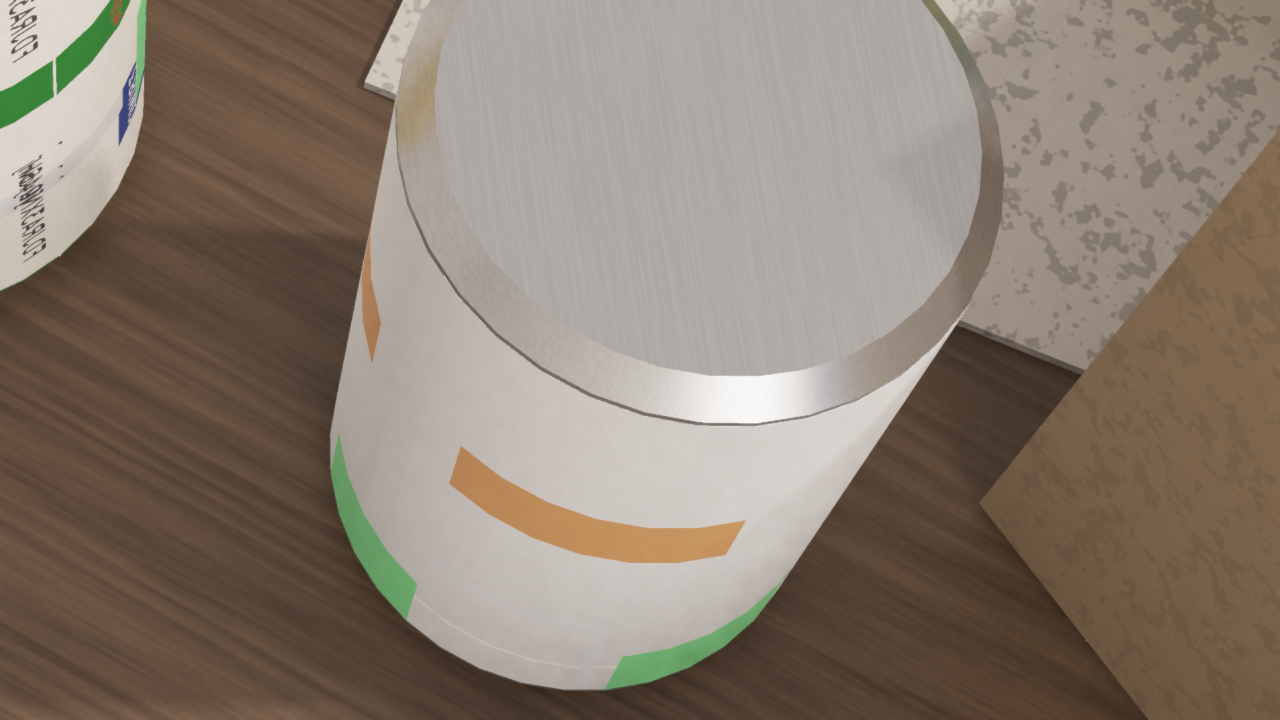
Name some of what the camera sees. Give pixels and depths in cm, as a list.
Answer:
- can (646, 311): 30.8 cm

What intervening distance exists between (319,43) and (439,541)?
0.360ft

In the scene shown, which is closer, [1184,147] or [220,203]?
[220,203]

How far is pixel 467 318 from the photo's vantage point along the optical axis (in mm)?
312

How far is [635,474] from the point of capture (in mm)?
323

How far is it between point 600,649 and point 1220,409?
92mm

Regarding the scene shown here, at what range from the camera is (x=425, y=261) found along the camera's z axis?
0.314 meters

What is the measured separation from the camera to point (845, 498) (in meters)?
0.425

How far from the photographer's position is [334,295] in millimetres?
423

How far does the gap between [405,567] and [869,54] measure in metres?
0.106

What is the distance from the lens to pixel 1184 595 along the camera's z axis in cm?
38.9

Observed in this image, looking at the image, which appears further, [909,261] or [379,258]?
[379,258]

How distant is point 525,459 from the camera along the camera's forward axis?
12.98 inches

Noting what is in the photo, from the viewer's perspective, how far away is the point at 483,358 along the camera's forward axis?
12.41 inches

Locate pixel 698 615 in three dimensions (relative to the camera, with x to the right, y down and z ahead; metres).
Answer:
(0.008, 0.035, 0.376)

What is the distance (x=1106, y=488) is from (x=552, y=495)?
97 millimetres

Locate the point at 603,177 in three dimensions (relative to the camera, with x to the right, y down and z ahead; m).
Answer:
(-0.004, -0.021, 0.314)

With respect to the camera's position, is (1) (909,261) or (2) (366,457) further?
(2) (366,457)
